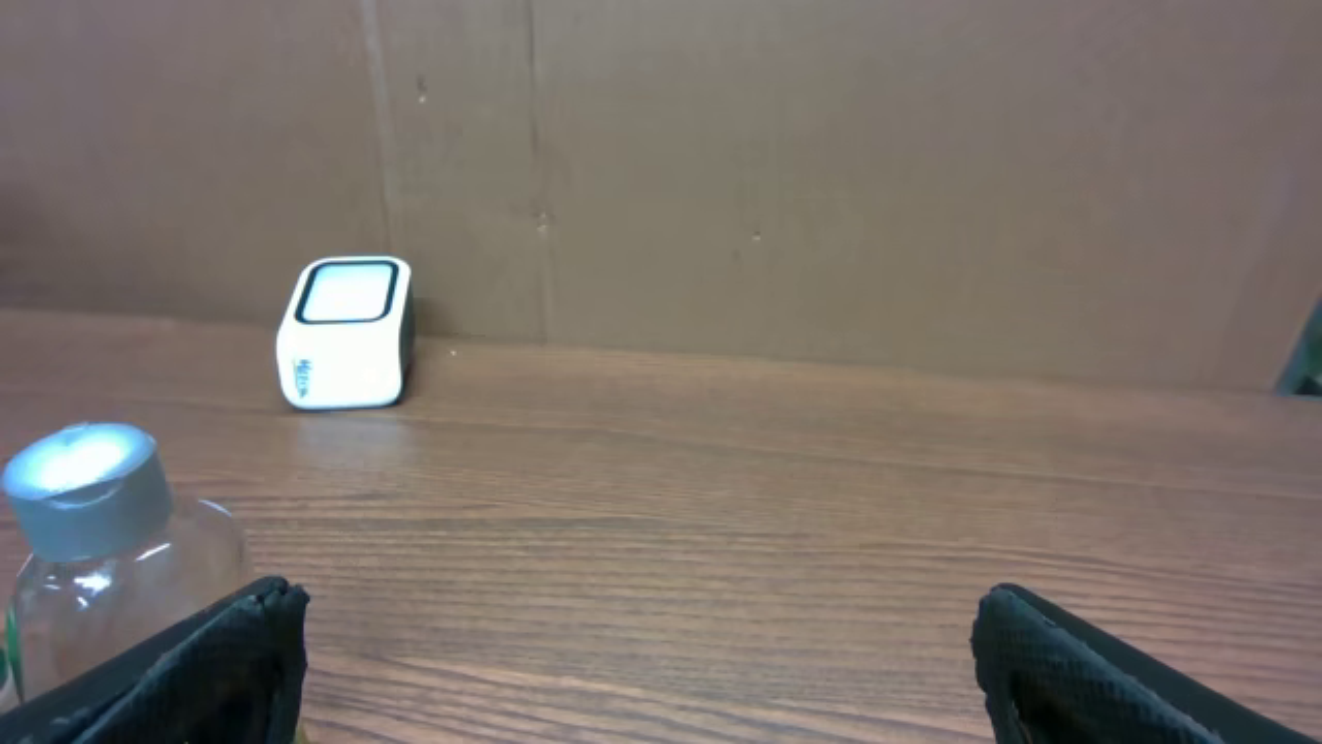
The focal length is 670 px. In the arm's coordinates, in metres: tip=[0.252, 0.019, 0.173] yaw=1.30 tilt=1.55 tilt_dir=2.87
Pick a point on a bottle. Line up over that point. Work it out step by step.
Bottle: at (139, 554)
Spot straight below the gripper: below the picture
Offset right in the picture ~ -0.138 m
Offset up in the picture ~ 0.068 m
Picture right, in the arm's axes = (cos(yaw), sin(yaw)) = (cos(1.30), sin(1.30)) = (0.267, 0.964)
Picture up, in the arm's axes = (-sin(yaw), cos(yaw)) = (-0.964, 0.267)
Move = offset right * picture right + offset up * picture up = -0.138 * (0.267, 0.964) + 0.068 * (-0.964, 0.267) = (-0.102, -0.115) m
Target = tip + move = (0.252, 0.019) + (-0.102, -0.115) = (0.150, -0.096) m
Length of the move = sqrt((-0.102)**2 + (-0.115)**2) = 0.154 m
Lined up before moving (within 0.02 m)? 0.154 >= 0.02, so no
